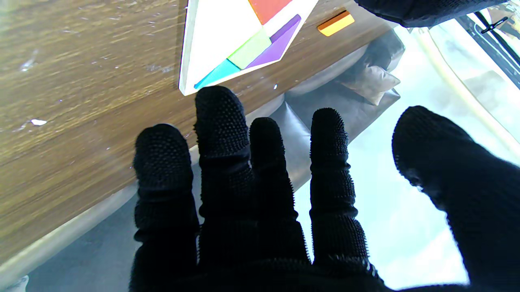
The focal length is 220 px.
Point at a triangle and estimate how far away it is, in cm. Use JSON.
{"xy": [271, 55], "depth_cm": 30.7}
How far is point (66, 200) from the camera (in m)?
0.31
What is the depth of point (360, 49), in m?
0.74
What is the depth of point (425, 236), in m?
0.62
